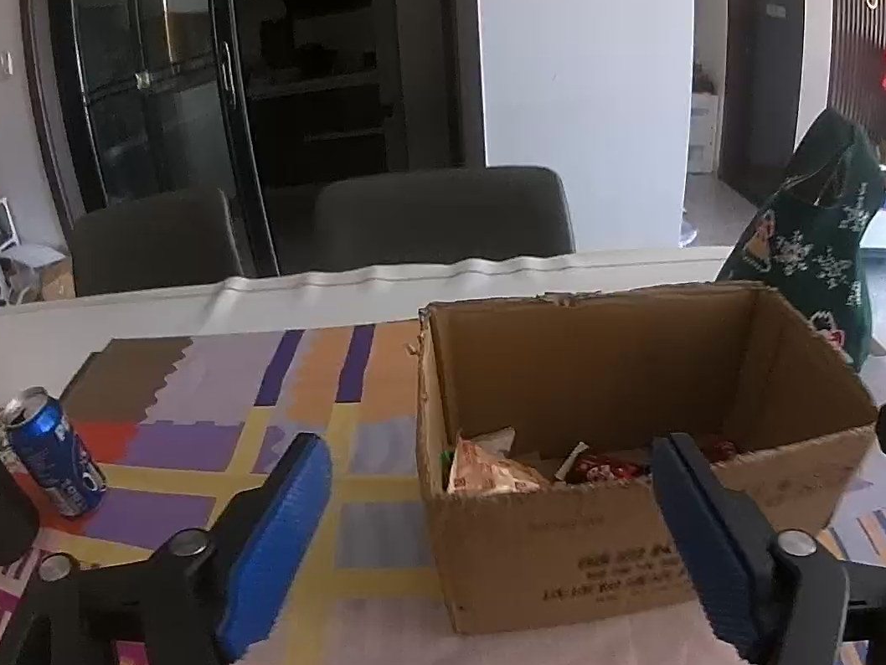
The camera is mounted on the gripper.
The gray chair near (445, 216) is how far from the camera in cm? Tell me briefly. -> About 72.3 cm.
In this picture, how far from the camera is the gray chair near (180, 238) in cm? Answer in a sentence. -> It's about 76.7 cm away.
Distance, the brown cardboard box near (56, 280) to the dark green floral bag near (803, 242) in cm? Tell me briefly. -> Around 205.3 cm, point to point.
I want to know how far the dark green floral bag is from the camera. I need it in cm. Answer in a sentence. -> The camera is 38.0 cm from the dark green floral bag.
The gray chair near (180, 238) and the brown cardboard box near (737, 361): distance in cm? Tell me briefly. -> ~84.4 cm
